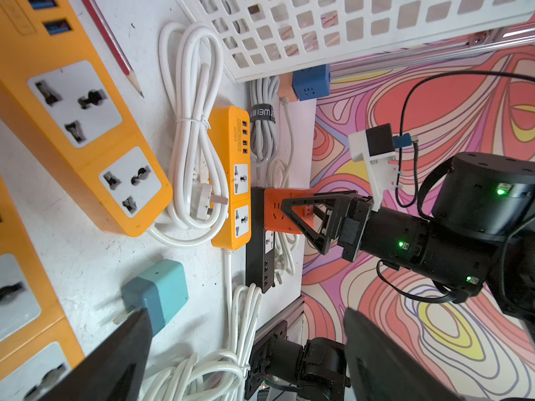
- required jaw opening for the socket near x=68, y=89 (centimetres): 3
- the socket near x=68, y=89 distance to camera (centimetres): 12
